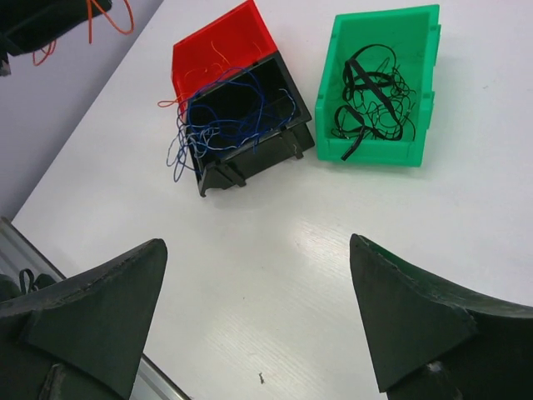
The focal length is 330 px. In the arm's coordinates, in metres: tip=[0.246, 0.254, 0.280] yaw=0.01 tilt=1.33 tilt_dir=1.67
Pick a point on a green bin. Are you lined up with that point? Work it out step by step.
Green bin: at (375, 153)
Spot straight below the gripper: (344, 310)
Gap right in the picture ≈ 0.060 m
Gap up in the picture ≈ 0.166 m
Picture right, in the arm's axes = (cos(yaw), sin(yaw)) = (cos(0.01), sin(0.01)) = (1.000, 0.010)
Picture up, in the arm's axes = (-sin(yaw), cos(yaw)) = (-0.010, 1.000)
Move = gap right × picture right + gap up × picture up = 0.060 × (1.000, 0.010) + 0.166 × (-0.010, 1.000) = (0.058, 0.167) m
Target = tip + move = (0.246, 0.254) + (0.058, 0.167) = (0.304, 0.421) m
Distance to move = √(0.058² + 0.167²) = 0.177 m
Lined up (within 0.02 m)? 0.177 ≥ 0.02, so no
